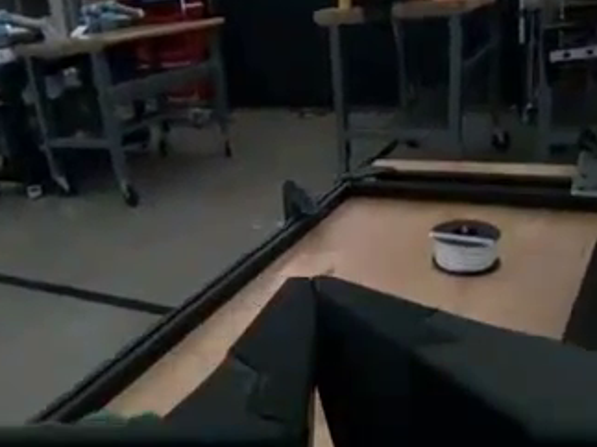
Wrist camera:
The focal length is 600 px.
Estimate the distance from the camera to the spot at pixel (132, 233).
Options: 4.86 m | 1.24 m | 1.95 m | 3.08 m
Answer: 3.08 m
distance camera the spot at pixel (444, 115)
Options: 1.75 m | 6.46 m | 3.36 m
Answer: 3.36 m
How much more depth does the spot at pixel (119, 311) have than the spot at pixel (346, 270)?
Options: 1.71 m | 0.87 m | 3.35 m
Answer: 1.71 m
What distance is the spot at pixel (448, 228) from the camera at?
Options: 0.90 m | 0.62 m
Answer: 0.62 m
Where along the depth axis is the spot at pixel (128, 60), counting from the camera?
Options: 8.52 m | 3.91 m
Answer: 3.91 m
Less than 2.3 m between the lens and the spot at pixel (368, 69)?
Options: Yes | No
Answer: No
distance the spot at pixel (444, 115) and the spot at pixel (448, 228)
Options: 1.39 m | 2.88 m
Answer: 2.88 m
